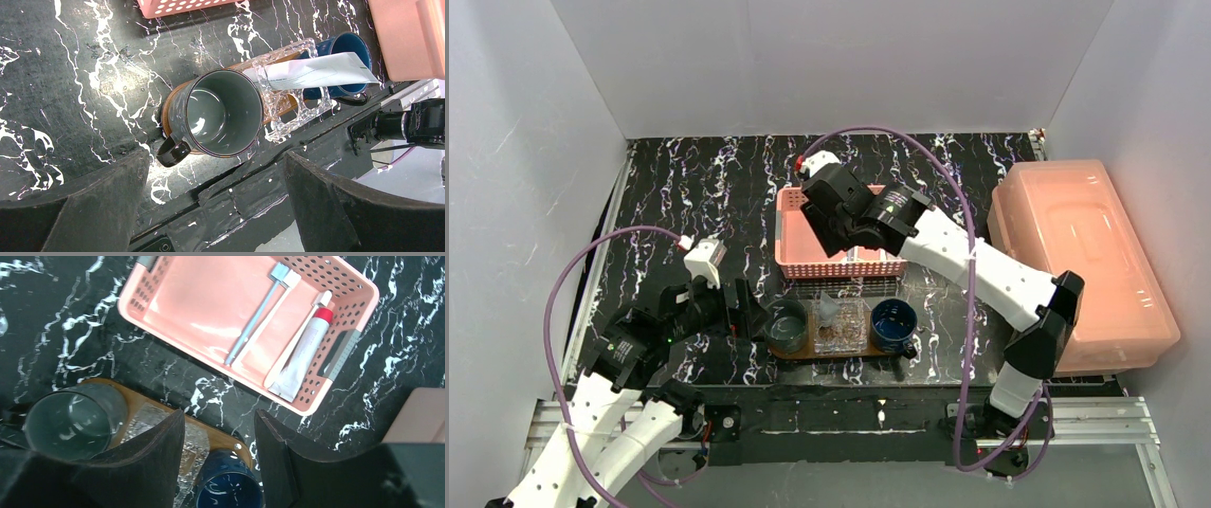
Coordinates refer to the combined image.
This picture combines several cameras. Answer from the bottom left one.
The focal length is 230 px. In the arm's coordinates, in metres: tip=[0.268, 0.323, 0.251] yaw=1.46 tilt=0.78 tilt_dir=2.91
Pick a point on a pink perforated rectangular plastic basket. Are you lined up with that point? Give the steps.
Pink perforated rectangular plastic basket: at (199, 303)
Spot straight below the gripper: (199, 381)
Gap right in the image ≈ 0.002 m
Gap up in the image ≈ 0.124 m
Image right, in the arm's axes = (cos(yaw), sin(yaw)) = (cos(1.46), sin(1.46)) = (0.111, 0.994)
Image up, in the arm's axes = (-sin(yaw), cos(yaw)) = (-0.994, 0.111)
Move = gap right × image right + gap up × image up = 0.002 × (0.111, 0.994) + 0.124 × (-0.994, 0.111) = (-0.123, 0.016) m
Goal = tip + move = (0.268, 0.323) + (-0.123, 0.016) = (0.145, 0.339) m
Length of the move = √((-0.123)² + 0.016²) = 0.124 m
Lined up (within 0.02 m)? 0.124 ≥ 0.02, so no
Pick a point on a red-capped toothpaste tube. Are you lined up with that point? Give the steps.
Red-capped toothpaste tube: at (300, 358)
Spot straight below the gripper: (199, 381)
Gap right in the image ≈ 0.163 m
Gap up in the image ≈ 0.037 m
Image right, in the arm's axes = (cos(yaw), sin(yaw)) = (cos(1.46), sin(1.46)) = (0.111, 0.994)
Image up, in the arm's axes = (-sin(yaw), cos(yaw)) = (-0.994, 0.111)
Move = gap right × image right + gap up × image up = 0.163 × (0.111, 0.994) + 0.037 × (-0.994, 0.111) = (-0.019, 0.166) m
Goal = tip + move = (0.268, 0.323) + (-0.019, 0.166) = (0.249, 0.489) m
Length of the move = √((-0.019)² + 0.166²) = 0.167 m
Lined up (within 0.02 m)? 0.167 ≥ 0.02, so no
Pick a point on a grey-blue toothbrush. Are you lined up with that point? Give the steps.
Grey-blue toothbrush: at (253, 315)
Spot straight below the gripper: (199, 381)
Gap right in the image ≈ 0.089 m
Gap up in the image ≈ 0.106 m
Image right, in the arm's axes = (cos(yaw), sin(yaw)) = (cos(1.46), sin(1.46)) = (0.111, 0.994)
Image up, in the arm's axes = (-sin(yaw), cos(yaw)) = (-0.994, 0.111)
Move = gap right × image right + gap up × image up = 0.089 × (0.111, 0.994) + 0.106 × (-0.994, 0.111) = (-0.095, 0.100) m
Goal = tip + move = (0.268, 0.323) + (-0.095, 0.100) = (0.173, 0.423) m
Length of the move = √((-0.095)² + 0.100²) = 0.138 m
Lined up (within 0.02 m)? 0.138 ≥ 0.02, so no
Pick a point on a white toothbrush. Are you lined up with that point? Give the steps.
White toothbrush: at (266, 319)
Spot straight below the gripper: (199, 381)
Gap right in the image ≈ 0.111 m
Gap up in the image ≈ 0.101 m
Image right, in the arm's axes = (cos(yaw), sin(yaw)) = (cos(1.46), sin(1.46)) = (0.111, 0.994)
Image up, in the arm's axes = (-sin(yaw), cos(yaw)) = (-0.994, 0.111)
Move = gap right × image right + gap up × image up = 0.111 × (0.111, 0.994) + 0.101 × (-0.994, 0.111) = (-0.088, 0.122) m
Goal = tip + move = (0.268, 0.323) + (-0.088, 0.122) = (0.180, 0.445) m
Length of the move = √((-0.088)² + 0.122²) = 0.150 m
Lined up (within 0.02 m)? 0.150 ≥ 0.02, so no
